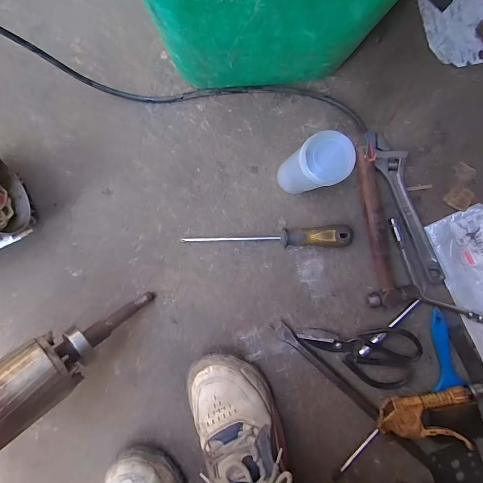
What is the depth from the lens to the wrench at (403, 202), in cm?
48.4
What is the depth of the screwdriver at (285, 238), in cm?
45.5
